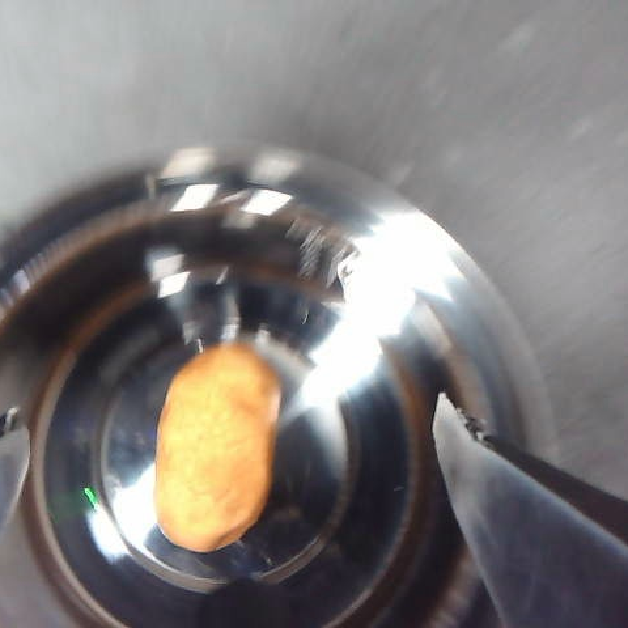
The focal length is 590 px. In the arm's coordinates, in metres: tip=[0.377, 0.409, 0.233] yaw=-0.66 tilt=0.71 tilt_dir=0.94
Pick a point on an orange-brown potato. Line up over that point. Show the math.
Orange-brown potato: at (215, 445)
Spot straight below the gripper: (238, 467)
Gap right in the picture ≈ -0.010 m
Gap up in the picture ≈ 0.008 m
Picture right, in the arm's axes = (cos(yaw), sin(yaw)) = (cos(-0.66), sin(-0.66)) = (0.790, -0.613)
Picture up, in the arm's axes = (-sin(yaw), cos(yaw)) = (0.613, 0.790)
Move = gap right × picture right + gap up × picture up = -0.010 × (0.790, -0.613) + 0.008 × (0.613, 0.790) = (-0.003, 0.012) m
Goal = tip + move = (0.377, 0.409) + (-0.003, 0.012) = (0.374, 0.421) m
Distance to move = √((-0.003)² + 0.012²) = 0.012 m
Lined up before moving (within 0.02 m)? 0.012 < 0.02, so yes
